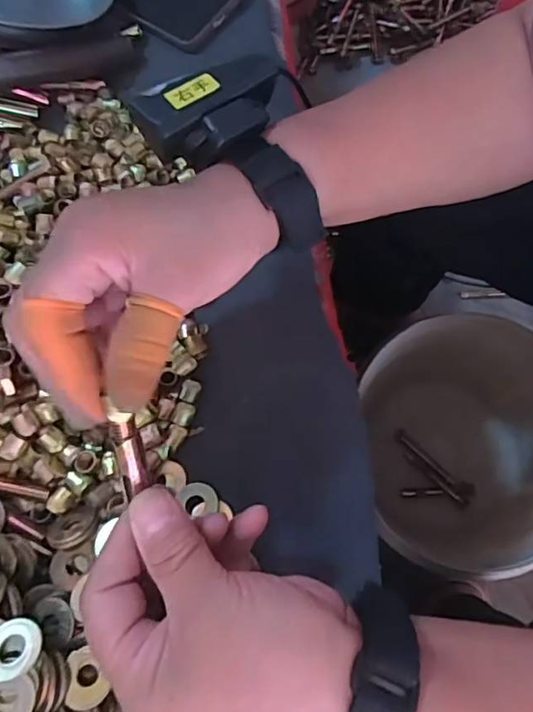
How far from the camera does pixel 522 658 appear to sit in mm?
228

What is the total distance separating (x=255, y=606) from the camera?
0.711ft

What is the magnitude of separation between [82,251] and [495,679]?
240 millimetres

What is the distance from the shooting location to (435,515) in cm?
72.4

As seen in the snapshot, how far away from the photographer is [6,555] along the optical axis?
0.990ft

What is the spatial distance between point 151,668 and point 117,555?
4.7 centimetres

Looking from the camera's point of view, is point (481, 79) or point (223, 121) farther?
point (481, 79)

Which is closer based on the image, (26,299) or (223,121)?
(26,299)

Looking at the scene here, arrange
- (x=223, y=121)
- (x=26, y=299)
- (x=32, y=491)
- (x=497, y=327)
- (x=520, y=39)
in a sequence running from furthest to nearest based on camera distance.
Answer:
(x=497, y=327) > (x=32, y=491) > (x=520, y=39) > (x=223, y=121) > (x=26, y=299)

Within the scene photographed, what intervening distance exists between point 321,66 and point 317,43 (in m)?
0.04

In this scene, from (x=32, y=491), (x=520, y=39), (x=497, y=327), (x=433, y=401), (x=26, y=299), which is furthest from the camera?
(x=433, y=401)

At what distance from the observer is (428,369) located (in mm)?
738

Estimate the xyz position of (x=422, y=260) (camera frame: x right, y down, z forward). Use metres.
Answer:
(0.148, -0.091, 0.459)

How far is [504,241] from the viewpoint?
428 mm

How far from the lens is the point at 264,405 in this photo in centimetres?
32.8

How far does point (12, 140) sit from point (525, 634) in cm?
45.6

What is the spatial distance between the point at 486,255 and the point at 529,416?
0.989 feet

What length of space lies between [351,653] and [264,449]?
0.12 m

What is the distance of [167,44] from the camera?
406 millimetres

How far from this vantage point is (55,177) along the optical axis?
368 mm

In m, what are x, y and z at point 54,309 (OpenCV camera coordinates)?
(-0.078, -0.021, 0.214)

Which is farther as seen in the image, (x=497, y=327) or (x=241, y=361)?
(x=497, y=327)

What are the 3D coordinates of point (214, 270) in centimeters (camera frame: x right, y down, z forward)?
(-2.1, -4.0, 23.3)
